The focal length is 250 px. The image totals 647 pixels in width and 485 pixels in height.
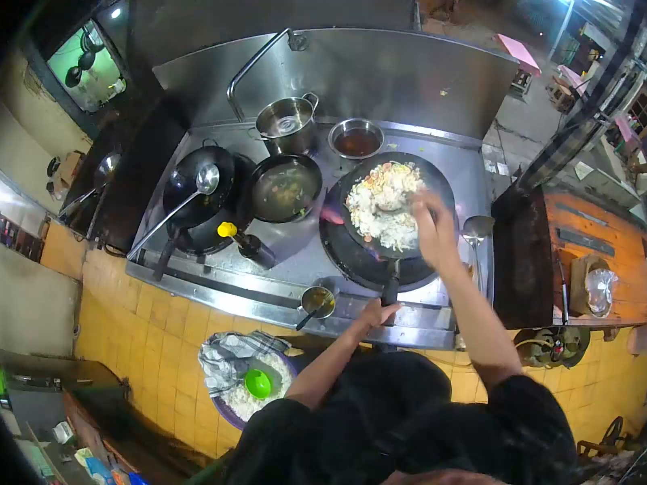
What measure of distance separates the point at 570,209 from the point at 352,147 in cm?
93.2

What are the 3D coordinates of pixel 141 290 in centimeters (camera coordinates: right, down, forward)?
(-161.3, 41.0, 173.5)

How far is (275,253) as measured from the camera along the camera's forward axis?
848mm

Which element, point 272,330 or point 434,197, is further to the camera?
point 272,330

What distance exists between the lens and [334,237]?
2.574 ft

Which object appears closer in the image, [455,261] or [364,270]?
[455,261]

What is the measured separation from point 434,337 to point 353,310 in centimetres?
26.8

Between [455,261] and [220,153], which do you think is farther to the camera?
[220,153]

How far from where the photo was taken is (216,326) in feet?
4.870

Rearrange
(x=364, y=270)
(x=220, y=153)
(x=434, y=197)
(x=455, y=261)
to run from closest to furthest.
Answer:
(x=455, y=261), (x=434, y=197), (x=364, y=270), (x=220, y=153)

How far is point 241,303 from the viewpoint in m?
0.768

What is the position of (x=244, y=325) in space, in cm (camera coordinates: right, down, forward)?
(-50.2, 51.7, 144.8)

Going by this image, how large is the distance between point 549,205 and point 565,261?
8.99 inches

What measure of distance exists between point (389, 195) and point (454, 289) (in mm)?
515

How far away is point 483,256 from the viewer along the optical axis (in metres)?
0.740

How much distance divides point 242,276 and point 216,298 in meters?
0.123

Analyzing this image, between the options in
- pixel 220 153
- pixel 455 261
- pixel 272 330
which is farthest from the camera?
pixel 272 330

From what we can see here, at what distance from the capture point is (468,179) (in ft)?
2.751

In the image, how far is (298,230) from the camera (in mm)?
871

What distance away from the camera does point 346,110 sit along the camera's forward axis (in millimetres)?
992

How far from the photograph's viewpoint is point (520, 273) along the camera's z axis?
0.815 meters

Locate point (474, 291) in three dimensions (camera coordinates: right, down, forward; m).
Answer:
(0.228, 0.076, 0.324)

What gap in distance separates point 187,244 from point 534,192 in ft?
4.517
